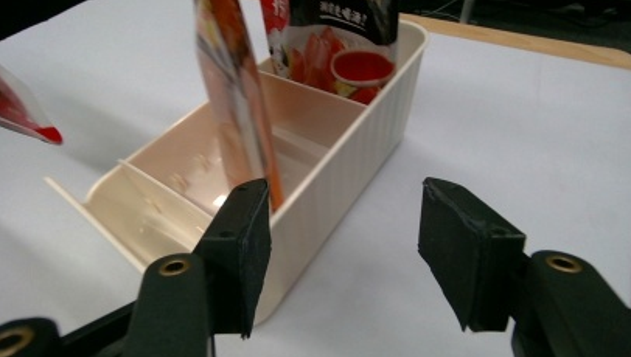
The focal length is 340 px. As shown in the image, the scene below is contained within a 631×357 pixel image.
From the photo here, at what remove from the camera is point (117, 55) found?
1.460ft

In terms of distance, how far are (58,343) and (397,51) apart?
0.202 m

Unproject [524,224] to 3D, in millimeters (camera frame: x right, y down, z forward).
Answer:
(148, 32, 236)

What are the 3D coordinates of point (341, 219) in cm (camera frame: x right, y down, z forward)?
(1.9, 3.0, 25.0)

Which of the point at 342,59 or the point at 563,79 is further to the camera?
the point at 563,79

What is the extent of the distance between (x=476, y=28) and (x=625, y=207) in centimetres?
30.1

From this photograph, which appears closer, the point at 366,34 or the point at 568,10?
the point at 366,34

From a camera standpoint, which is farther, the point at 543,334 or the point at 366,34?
the point at 366,34

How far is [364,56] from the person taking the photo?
21.7 centimetres

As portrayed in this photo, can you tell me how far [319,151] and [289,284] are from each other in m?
0.123

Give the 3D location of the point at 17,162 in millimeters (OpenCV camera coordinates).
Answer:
(-287, -16, 323)

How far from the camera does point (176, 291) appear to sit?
0.060m

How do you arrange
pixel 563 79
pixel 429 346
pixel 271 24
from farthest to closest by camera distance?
pixel 563 79 > pixel 271 24 > pixel 429 346

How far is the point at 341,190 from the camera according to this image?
20.9 centimetres

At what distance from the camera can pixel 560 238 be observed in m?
0.227

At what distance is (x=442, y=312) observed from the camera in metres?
0.203

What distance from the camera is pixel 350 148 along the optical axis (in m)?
0.188

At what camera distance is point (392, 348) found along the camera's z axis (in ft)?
0.632

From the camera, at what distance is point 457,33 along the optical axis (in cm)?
43.8

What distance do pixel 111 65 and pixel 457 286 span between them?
0.487 metres

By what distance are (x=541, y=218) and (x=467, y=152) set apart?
0.247 ft

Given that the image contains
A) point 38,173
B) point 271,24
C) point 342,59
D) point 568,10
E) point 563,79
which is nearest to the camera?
point 342,59

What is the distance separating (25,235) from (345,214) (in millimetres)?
254
